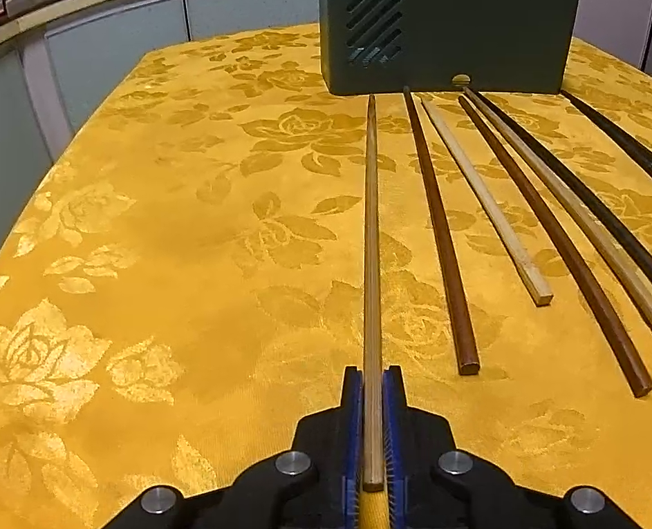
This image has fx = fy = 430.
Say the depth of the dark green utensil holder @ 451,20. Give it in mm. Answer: 268
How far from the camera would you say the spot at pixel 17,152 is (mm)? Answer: 780
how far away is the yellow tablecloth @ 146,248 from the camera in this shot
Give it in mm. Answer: 187
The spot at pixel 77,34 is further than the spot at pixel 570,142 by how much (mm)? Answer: 527
